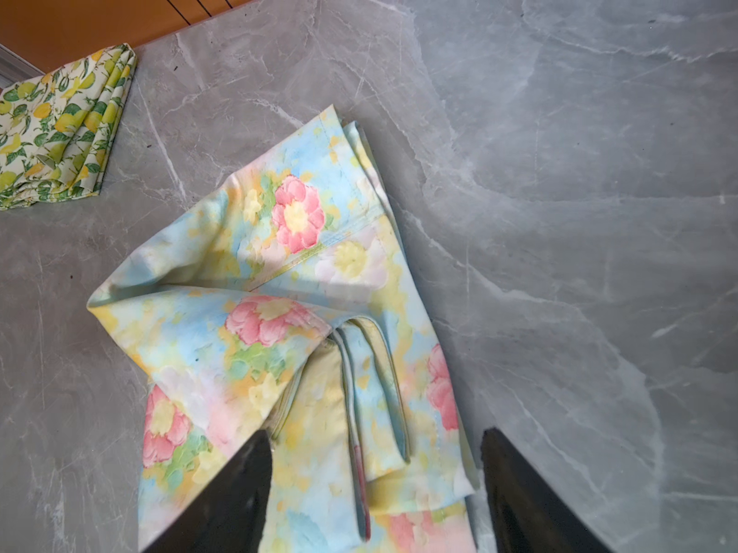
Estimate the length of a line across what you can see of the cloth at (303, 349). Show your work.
True span ~ 16.0 cm
Endpoints: (151, 382), (430, 322)
Span in the image = sqrt((430 - 151)**2 + (382 - 322)**2) = 285 px
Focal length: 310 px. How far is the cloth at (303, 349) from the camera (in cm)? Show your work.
Distance = focal length * true span / span in the image = 310 * 16.0 / 285 = 17.4 cm
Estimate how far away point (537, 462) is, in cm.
14.9
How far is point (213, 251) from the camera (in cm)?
23.9
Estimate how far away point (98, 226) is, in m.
0.334
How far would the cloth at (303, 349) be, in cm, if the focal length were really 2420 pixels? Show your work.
Distance = focal length * true span / span in the image = 2420 * 16.0 / 285 = 135.9 cm
